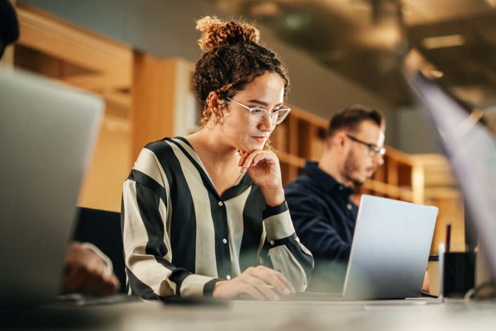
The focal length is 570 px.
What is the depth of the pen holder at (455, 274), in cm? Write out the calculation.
Edges: (457, 251), (457, 297)
True size across the line of sight ≈ 10.6 cm
Size in the image = 297 − 251 = 46 px
Depth = focal length × true size ÷ size in the image = 570 × 10.6 ÷ 46 = 131.3 cm
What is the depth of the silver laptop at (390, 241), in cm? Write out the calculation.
Edges: (400, 200), (381, 299)
True size across the line of sight ≈ 23.1 cm
Size in the image = √((400 − 381)² + (299 − 200)²) = 101 px
Depth = focal length × true size ÷ size in the image = 570 × 23.1 ÷ 101 = 130.4 cm
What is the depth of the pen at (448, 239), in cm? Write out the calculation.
Edges: (448, 222), (446, 252)
True size across the line of sight ≈ 7.1 cm
Size in the image = √((448 − 446)² + (252 − 222)²) = 30 px
Depth = focal length × true size ÷ size in the image = 570 × 7.1 ÷ 30 = 134.9 cm
